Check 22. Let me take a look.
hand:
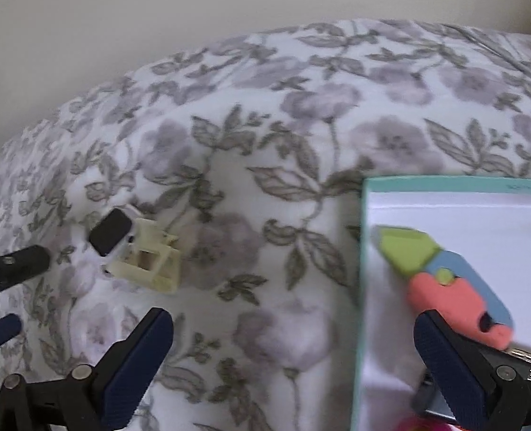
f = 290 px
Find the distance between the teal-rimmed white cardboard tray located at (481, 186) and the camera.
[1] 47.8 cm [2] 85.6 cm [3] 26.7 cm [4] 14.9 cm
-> 4
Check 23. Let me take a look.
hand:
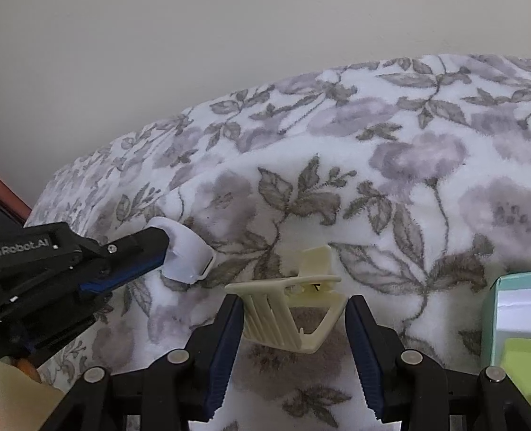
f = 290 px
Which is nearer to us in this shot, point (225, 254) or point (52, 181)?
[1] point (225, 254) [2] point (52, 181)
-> 1
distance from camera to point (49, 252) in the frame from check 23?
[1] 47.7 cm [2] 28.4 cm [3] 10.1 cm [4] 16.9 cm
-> 3
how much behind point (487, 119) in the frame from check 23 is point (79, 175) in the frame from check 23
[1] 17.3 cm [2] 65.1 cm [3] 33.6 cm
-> 3
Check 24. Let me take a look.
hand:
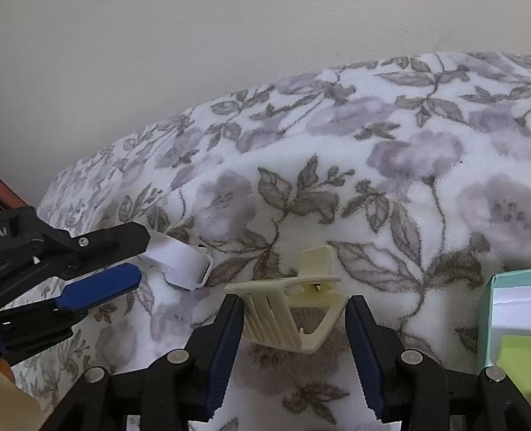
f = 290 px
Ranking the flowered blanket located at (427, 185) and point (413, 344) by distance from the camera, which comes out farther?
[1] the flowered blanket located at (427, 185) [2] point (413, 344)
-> 1
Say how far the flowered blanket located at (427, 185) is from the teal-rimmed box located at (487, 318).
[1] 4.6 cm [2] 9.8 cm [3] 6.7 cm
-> 2
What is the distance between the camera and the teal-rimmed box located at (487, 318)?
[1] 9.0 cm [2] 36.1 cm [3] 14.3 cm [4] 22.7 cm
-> 1
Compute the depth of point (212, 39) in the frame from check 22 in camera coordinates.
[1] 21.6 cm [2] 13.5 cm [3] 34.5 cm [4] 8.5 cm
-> 3
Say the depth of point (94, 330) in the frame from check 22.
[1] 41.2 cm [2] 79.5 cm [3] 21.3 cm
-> 3
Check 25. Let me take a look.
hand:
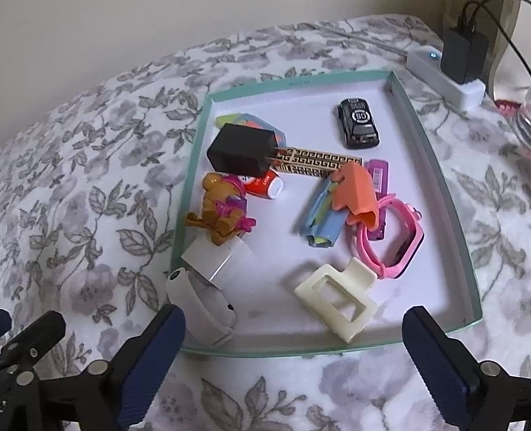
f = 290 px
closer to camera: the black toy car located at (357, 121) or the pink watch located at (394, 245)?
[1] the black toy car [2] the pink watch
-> 2
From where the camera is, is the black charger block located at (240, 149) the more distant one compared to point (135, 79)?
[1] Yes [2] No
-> 2
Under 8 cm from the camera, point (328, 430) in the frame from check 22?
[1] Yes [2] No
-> 2
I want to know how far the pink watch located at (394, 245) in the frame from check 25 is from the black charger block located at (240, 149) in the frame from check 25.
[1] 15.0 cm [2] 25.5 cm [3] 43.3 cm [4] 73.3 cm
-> 1
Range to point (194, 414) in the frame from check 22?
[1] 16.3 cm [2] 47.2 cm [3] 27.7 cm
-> 1
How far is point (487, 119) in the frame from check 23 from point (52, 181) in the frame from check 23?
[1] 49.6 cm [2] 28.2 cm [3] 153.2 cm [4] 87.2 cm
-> 4
